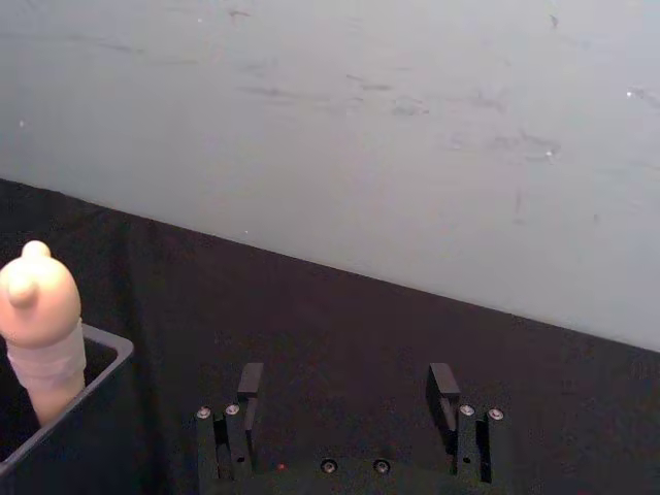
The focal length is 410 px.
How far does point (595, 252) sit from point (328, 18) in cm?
29.7

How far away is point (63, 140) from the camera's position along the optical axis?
46.1cm

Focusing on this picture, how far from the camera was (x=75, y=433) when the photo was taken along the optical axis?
0.12 meters

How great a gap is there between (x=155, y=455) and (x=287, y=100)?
293 mm

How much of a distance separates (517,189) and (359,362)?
0.640 feet

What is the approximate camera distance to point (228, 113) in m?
0.39

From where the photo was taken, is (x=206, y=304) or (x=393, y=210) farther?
(x=393, y=210)

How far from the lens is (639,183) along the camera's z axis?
1.020 feet

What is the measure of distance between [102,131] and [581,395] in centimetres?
51.5

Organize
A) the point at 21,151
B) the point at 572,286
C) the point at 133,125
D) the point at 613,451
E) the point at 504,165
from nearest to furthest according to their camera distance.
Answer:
the point at 613,451, the point at 504,165, the point at 572,286, the point at 133,125, the point at 21,151

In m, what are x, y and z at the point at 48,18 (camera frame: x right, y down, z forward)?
(-0.274, -0.227, 0.397)

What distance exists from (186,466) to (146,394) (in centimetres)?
5.8

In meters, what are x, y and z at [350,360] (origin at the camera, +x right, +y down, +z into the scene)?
(0.017, 0.086, 0.309)

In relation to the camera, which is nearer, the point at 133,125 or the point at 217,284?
the point at 217,284

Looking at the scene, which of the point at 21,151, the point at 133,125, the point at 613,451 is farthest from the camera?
the point at 21,151

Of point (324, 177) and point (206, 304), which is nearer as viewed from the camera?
point (206, 304)

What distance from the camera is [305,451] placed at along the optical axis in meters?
0.24

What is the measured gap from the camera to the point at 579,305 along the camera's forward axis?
370 mm

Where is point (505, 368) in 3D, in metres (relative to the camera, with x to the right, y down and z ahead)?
(0.140, 0.095, 0.318)

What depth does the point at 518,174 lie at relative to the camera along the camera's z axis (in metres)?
0.34

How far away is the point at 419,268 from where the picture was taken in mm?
402

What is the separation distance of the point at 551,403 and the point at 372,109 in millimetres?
269

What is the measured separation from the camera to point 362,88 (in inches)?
13.43
